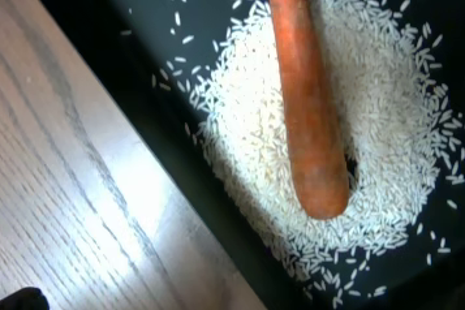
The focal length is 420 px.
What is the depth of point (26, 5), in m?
0.235
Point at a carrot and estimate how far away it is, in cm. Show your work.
Pixel: (313, 130)
Edge pixels: (281, 89), (327, 82)
Span in pixels = √((327 − 281)² + (89 − 82)²) = 47 px
True span ≈ 2.3 cm
Depth = focal length × true span / span in pixels = 420 × 2.3 / 47 = 20.6 cm
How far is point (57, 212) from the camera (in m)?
0.259
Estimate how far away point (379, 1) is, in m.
0.217
